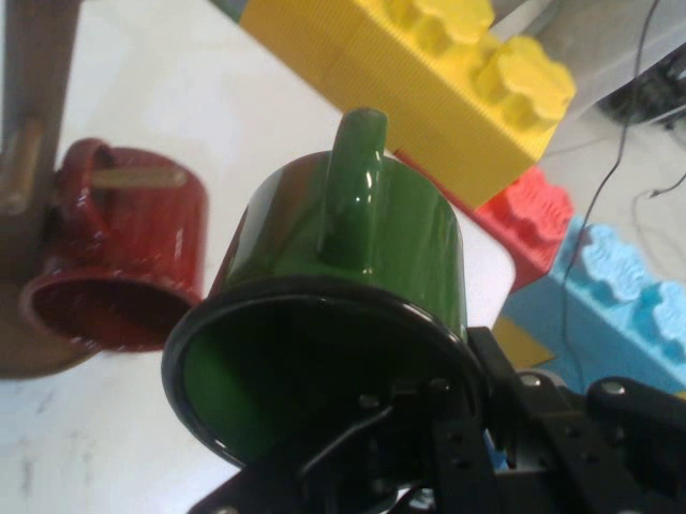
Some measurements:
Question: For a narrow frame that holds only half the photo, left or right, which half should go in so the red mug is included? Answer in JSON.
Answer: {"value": "left"}

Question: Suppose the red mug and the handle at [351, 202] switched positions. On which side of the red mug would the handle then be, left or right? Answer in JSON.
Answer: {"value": "left"}

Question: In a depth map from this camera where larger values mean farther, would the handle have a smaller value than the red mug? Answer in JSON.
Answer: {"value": "yes"}

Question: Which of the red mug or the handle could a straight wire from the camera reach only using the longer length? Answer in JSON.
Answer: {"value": "the red mug"}

